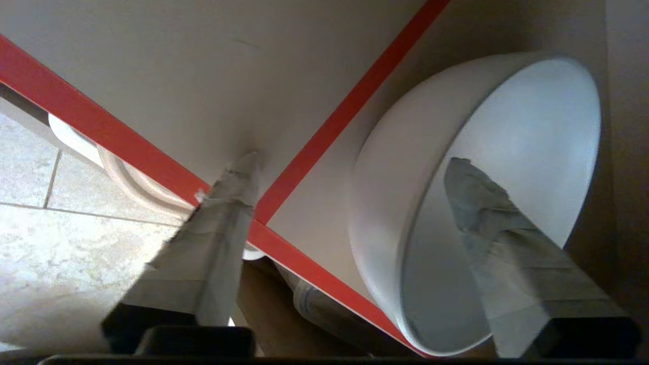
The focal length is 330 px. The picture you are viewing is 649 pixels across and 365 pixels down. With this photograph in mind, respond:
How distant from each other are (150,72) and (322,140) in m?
0.07

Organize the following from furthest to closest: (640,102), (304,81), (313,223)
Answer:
(640,102)
(313,223)
(304,81)

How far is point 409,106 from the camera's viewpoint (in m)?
0.12

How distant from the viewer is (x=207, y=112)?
114 mm

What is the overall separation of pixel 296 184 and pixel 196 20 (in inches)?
2.66

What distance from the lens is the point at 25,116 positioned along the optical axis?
0.37 m

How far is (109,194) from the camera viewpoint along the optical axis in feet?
1.78

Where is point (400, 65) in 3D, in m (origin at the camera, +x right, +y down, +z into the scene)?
(0.034, -0.053, 0.145)

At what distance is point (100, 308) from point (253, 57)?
0.67 metres

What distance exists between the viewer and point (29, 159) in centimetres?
47.3

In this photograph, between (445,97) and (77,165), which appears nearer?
(445,97)

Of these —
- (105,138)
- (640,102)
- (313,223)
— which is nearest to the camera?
(105,138)

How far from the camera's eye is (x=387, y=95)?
143 mm

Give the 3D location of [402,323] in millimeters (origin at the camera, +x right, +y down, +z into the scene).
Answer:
(27, 47, 112)

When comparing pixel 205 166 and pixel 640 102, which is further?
pixel 640 102

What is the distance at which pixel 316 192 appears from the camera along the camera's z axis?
14.1cm

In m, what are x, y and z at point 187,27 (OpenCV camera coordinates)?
(-0.044, -0.051, 0.105)

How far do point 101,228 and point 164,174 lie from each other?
0.55 metres

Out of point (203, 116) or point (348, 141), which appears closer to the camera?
point (203, 116)

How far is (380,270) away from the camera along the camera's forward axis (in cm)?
11.2

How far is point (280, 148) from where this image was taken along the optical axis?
0.423ft

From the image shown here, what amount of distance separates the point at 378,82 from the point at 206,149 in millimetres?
76
